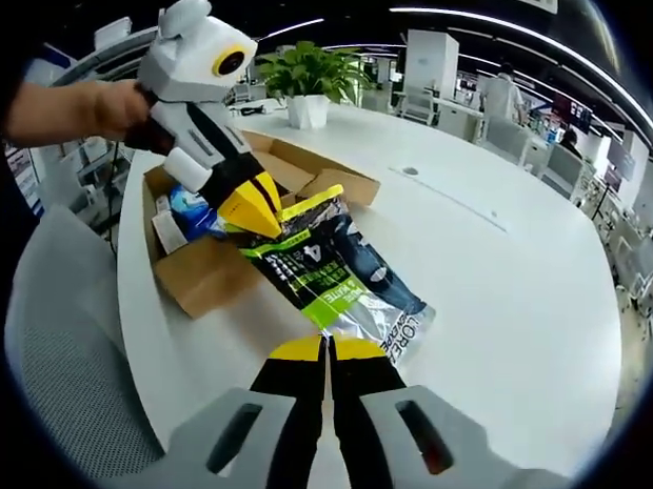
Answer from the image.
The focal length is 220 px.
Calculate the distance from the spot at (407,303) to the white table located at (495,273). -> About 18.6 centimeters.
What is the depth value of the spot at (274,114)? -> About 95.8 centimeters.
How far away from the viewer does the spot at (265,114) sit? -> About 98.1 centimeters.
camera to the spot at (314,154) longer than camera to the white table located at (495,273)? Write 1 for yes and 0 for no. -> 1
From where the camera sits, does the spot at (449,86) lie nearer than the spot at (407,303)? Write 1 for yes and 0 for no. -> 0
I want the one farther from the camera, the spot at (321,63) or the spot at (349,226). -> The spot at (321,63).
Please determine how far apart the spot at (274,114) and the spot at (265,114) are. -> About 6.1 centimeters.
